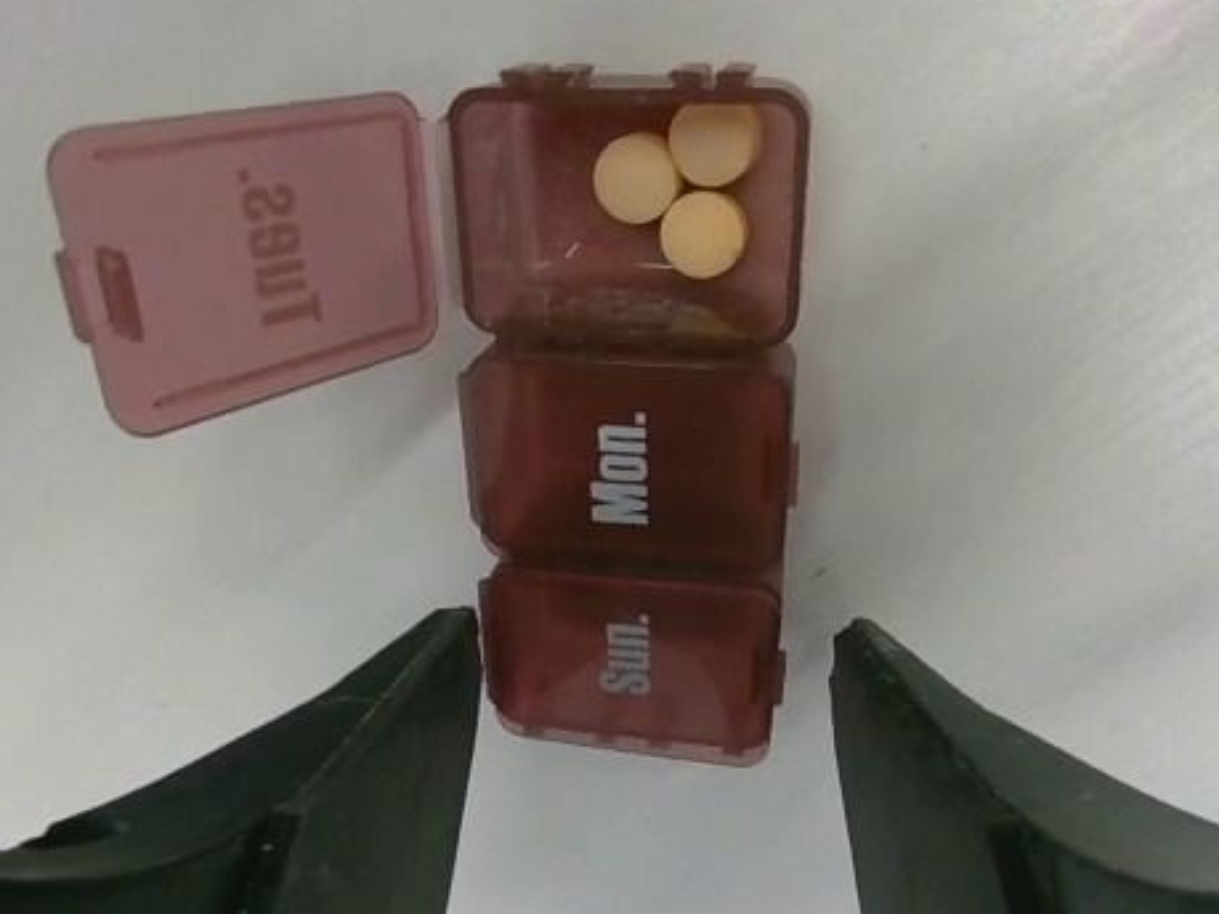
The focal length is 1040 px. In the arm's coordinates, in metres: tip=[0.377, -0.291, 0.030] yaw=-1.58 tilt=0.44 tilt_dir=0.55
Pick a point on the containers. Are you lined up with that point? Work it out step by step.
Containers: pixel (630, 500)
Going straight down, the gripper lands at: (649, 648)
Error right in the picture ≈ 0.001 m
Error up in the picture ≈ 0.029 m
Picture right, in the arm's axes = (cos(yaw), sin(yaw)) = (cos(-1.58), sin(-1.58)) = (-0.009, -1.000)
Picture up, in the arm's axes = (-sin(yaw), cos(yaw)) = (1.000, -0.009)
Move = error right × picture right + error up × picture up = 0.001 × (-0.009, -1.000) + 0.029 × (1.000, -0.009) = (0.029, -0.001) m
Target = tip + move = (0.377, -0.291) + (0.029, -0.001) = (0.406, -0.292) m
Length of the move = √(0.029² + (-0.001)²) = 0.029 m
Lined up (within 0.02 m)? 0.029 ≥ 0.02, so no
